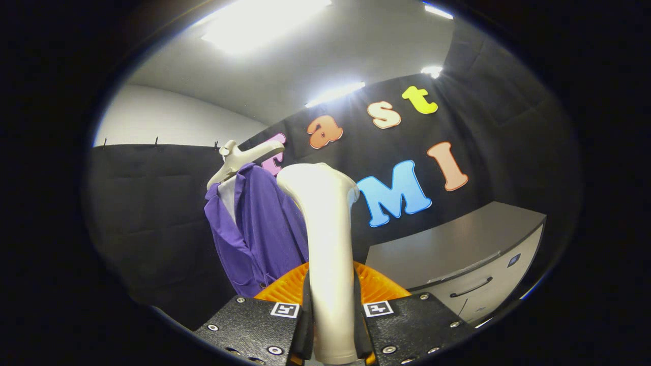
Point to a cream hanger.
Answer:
(239, 160)

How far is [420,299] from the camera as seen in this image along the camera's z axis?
6.0 cm

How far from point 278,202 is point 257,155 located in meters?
0.178

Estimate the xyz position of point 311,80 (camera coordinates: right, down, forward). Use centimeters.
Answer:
(-32.6, -199.9, 209.1)

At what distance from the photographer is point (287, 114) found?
2905 mm

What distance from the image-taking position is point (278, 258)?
373 millimetres

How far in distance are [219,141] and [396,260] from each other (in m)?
2.278

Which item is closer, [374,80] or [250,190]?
[250,190]

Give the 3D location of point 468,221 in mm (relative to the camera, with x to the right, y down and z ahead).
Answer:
(440, 118, 393)

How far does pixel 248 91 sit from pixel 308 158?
6.643 ft

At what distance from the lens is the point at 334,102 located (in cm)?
100.9

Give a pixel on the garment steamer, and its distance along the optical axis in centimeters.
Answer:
(328, 239), 11.5 centimeters

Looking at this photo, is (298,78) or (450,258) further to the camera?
(298,78)

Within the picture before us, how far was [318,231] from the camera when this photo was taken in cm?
12.0

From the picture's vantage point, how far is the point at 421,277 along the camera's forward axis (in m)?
0.278

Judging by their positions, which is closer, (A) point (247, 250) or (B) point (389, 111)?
(A) point (247, 250)

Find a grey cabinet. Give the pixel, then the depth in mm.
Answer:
(457,254), 286 mm

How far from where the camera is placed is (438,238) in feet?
1.334

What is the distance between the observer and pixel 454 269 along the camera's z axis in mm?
242

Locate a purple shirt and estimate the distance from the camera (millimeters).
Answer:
(259, 229), 389 millimeters

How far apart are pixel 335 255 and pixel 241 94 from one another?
2813mm
